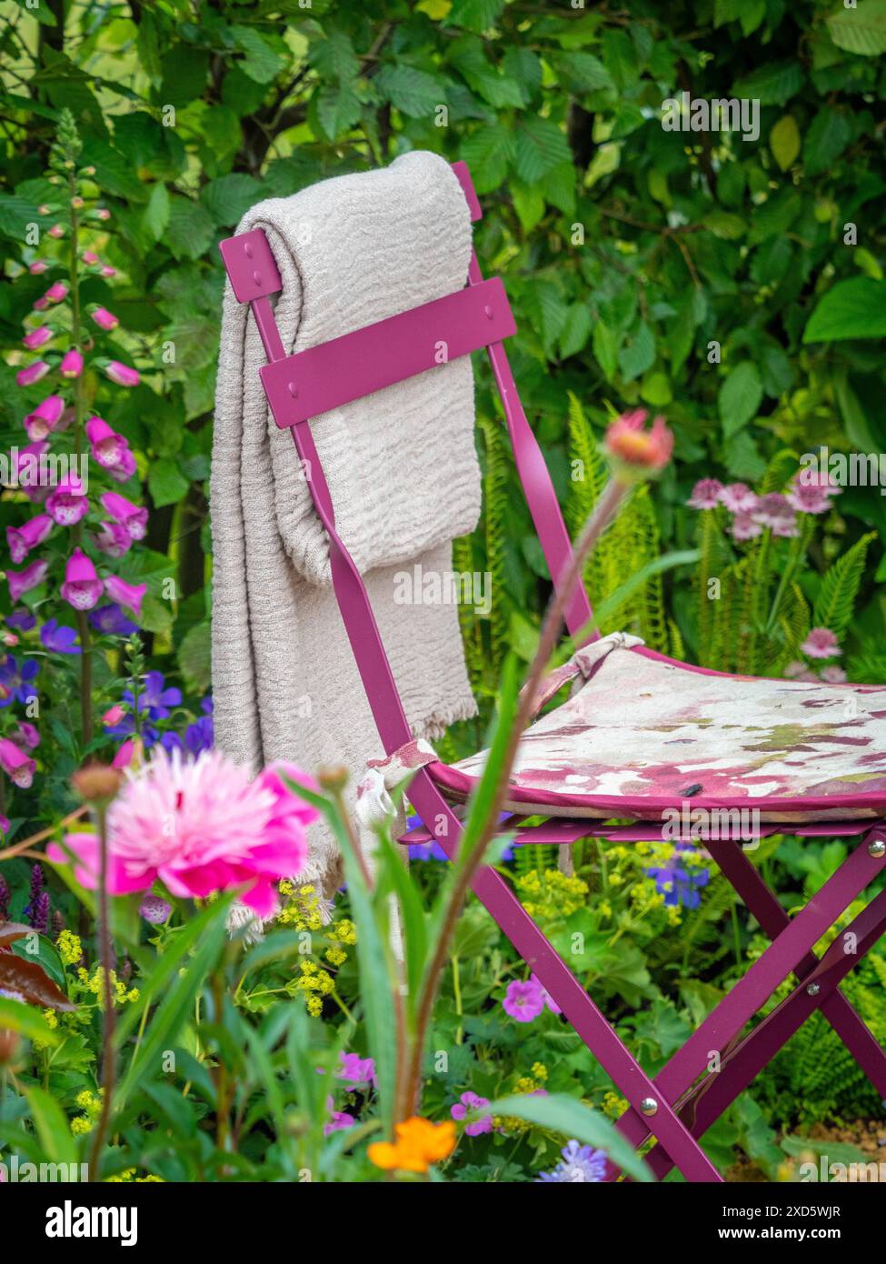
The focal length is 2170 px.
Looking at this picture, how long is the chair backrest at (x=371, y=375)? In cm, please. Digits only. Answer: 45
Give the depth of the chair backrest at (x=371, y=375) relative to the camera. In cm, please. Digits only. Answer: 190
